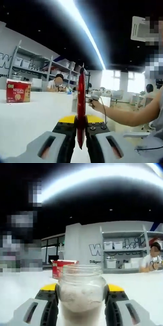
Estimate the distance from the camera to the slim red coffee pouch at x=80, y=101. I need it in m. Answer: 0.10 m
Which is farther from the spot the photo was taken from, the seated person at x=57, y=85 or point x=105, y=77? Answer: Point x=105, y=77
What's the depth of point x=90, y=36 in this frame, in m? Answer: 2.02 m
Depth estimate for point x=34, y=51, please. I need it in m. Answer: 2.35 m
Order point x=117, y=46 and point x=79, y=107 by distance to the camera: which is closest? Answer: Point x=79, y=107
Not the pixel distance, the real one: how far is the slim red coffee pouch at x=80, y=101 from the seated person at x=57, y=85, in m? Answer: 1.70 m
